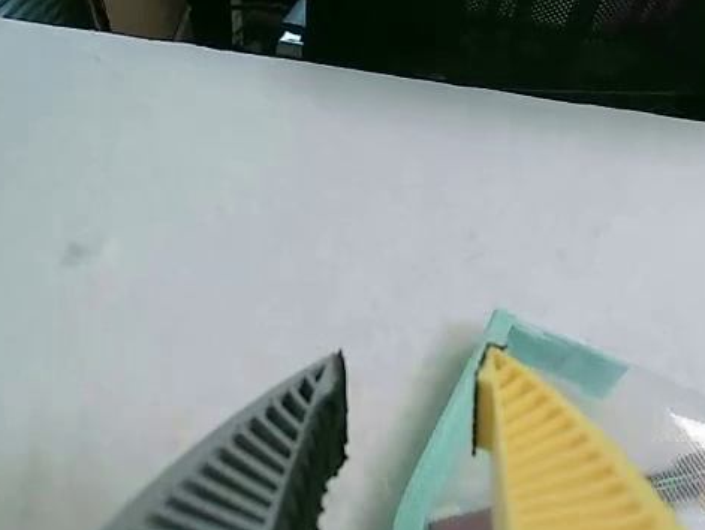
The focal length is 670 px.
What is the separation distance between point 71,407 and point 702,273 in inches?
12.00

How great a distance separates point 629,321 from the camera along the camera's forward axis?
0.32 metres

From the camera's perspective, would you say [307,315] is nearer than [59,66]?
Yes

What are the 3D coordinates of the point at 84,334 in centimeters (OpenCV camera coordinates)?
(-11.3, 2.9, 29.4)

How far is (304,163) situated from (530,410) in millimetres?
292

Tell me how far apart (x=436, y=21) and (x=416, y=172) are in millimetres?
269

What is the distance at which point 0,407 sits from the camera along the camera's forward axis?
10.52 inches

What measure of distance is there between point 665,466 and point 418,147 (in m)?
0.22

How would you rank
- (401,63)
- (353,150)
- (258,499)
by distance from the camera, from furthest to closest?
(401,63)
(353,150)
(258,499)

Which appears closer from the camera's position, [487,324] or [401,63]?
[487,324]

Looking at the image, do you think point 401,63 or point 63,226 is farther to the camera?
point 401,63

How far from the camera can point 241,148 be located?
39.2 cm

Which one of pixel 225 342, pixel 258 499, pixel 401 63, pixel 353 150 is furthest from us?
pixel 401 63

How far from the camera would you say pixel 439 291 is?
325 millimetres

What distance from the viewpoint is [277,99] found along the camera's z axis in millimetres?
431

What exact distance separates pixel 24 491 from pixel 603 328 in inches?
9.73

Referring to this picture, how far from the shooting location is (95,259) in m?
0.32

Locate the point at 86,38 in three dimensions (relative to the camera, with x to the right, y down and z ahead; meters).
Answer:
(-0.180, -0.154, 0.465)

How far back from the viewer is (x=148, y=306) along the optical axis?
12.10 inches

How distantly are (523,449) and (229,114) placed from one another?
1.147 feet

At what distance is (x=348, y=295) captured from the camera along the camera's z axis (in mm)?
319

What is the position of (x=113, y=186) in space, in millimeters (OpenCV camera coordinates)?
(-125, -41, 362)

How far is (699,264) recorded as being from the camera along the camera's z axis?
0.35m
